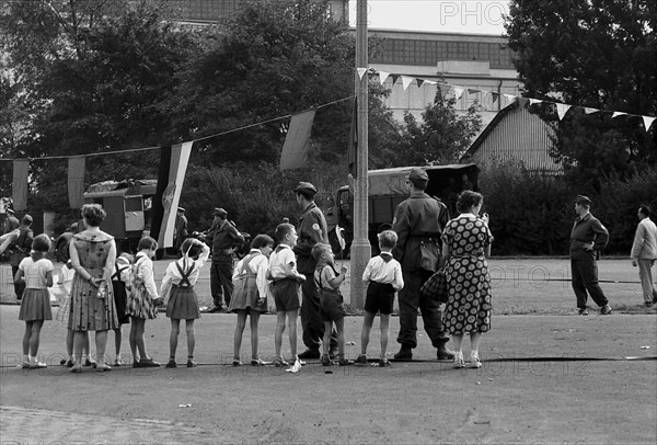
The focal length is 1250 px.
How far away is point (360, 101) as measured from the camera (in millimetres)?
19094

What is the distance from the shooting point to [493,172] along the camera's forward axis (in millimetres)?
49281

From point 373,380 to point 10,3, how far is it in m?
58.0

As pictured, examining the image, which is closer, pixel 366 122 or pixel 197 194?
pixel 366 122

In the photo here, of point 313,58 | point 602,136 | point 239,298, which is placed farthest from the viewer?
point 313,58

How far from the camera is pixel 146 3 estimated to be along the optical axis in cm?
6644

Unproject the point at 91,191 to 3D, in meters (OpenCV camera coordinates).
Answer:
(-9.10, -1.20, 47.91)

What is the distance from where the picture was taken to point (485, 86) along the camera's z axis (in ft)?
259

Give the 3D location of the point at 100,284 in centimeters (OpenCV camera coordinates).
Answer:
(-245, 66, 1341)

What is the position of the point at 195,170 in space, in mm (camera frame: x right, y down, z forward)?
(-5918, -2314, 55531)

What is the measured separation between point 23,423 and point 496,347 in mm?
5937

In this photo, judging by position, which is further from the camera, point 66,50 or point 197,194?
point 66,50

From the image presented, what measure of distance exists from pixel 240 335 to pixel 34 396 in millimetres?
2454

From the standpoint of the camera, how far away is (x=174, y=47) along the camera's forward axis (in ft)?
208

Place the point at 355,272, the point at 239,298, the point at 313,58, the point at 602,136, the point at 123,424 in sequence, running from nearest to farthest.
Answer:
the point at 123,424, the point at 239,298, the point at 355,272, the point at 602,136, the point at 313,58

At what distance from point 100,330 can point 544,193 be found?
117ft

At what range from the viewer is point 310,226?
13.7 meters

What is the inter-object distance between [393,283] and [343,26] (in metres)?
50.4

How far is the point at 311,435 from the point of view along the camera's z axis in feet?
32.6

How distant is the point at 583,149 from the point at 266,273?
34.6m

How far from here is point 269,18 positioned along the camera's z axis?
58938 mm

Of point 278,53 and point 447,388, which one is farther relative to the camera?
point 278,53

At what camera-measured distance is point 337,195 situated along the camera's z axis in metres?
41.6
